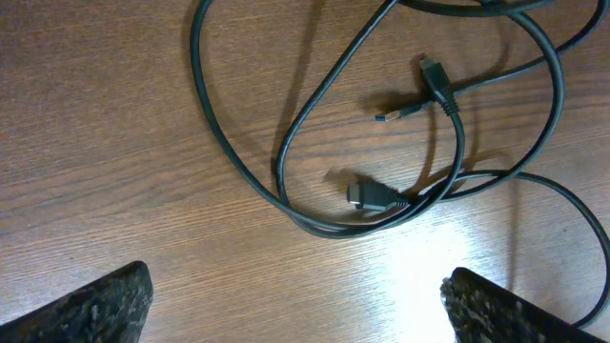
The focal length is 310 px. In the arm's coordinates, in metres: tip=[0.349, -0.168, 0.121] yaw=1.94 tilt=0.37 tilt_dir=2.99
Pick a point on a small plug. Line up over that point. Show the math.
Small plug: pixel (372, 195)
Going straight down, the gripper lands at: (270, 196)
Offset right in the image ≈ 0.073 m
Offset up in the image ≈ 0.000 m
Image right, in the arm's axes = (cos(yaw), sin(yaw)) = (cos(1.94), sin(1.94)) = (-0.361, 0.933)
Image up, in the arm's axes = (-sin(yaw), cos(yaw)) = (-0.933, -0.361)
Move = offset right * image right + offset up * image up = 0.073 * (-0.361, 0.933) + 0.000 * (-0.933, -0.361) = (-0.026, 0.068) m
New position = tip + move = (0.349, -0.168) + (-0.026, 0.068) = (0.323, -0.100) m
Distance to move = sqrt((-0.026)^2 + 0.068^2) = 0.073 m
Lined up before moving (within 0.02 m)? 0.073 >= 0.02, so no
